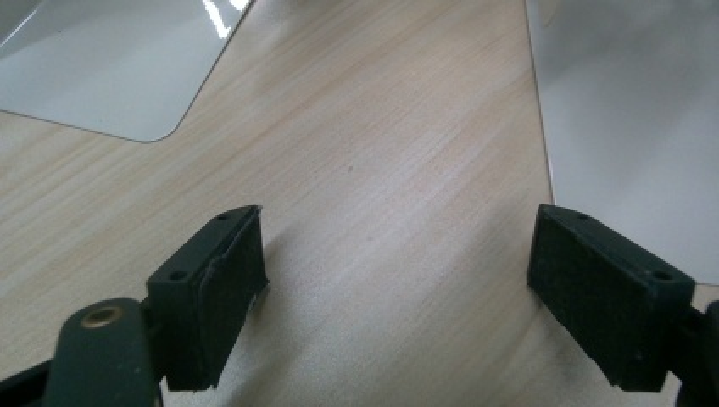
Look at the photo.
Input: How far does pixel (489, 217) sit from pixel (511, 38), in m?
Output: 0.084m.
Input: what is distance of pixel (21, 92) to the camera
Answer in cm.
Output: 13.8cm.
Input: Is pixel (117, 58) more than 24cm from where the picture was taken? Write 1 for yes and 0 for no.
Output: 0
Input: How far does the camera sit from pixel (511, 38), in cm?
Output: 15.1cm.
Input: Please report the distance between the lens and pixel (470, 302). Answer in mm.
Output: 106mm.
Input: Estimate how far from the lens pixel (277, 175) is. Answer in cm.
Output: 12.4cm.
